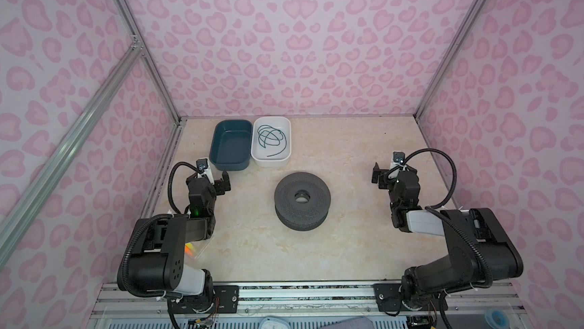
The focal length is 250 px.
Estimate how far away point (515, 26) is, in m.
0.755
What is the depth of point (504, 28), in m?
0.789
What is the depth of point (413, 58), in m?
1.033
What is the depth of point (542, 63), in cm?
68.1
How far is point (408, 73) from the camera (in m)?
1.091
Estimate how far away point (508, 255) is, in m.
0.446
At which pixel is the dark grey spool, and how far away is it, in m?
(302, 199), 0.948 m
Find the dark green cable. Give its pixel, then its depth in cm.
(267, 134), 115.0 cm
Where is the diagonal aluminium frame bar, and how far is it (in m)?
(31, 199), 0.532 m
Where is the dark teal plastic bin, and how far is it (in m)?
(232, 141), 1.141 m
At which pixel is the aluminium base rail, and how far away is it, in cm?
(105, 300), 76.9 cm
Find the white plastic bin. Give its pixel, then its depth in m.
(271, 139), 1.095 m
